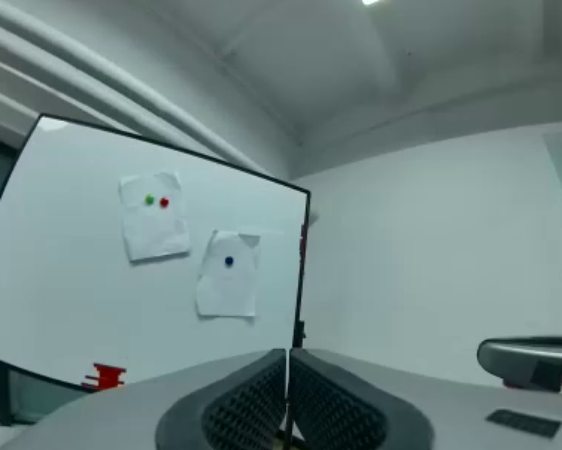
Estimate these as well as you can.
Compute the depth of pixel (464,288) in camera coordinates. Answer in metres. Roughly is fine. Digits only. 1.1
What's the depth to pixel (342,197)? Answer in metres. Roughly is fine. Digits only. 1.9
camera to pixel (201,97) distance pls
Answer in metres. Roughly is fine. Digits only. 1.8
What is the depth value of pixel (122,108)? Answer in metres. Roughly is fine. Digits only. 1.0
What's the distance to pixel (431,94) from the camera position? Answer in metres. Roughly is fine. Digits only. 1.7
Compute the depth of pixel (112,286) in camera coordinates. Answer in metres. Roughly is fine. Digits only. 0.6
Pixel (285,136) — depth? Answer in metres. Roughly is fine. Digits only. 2.6
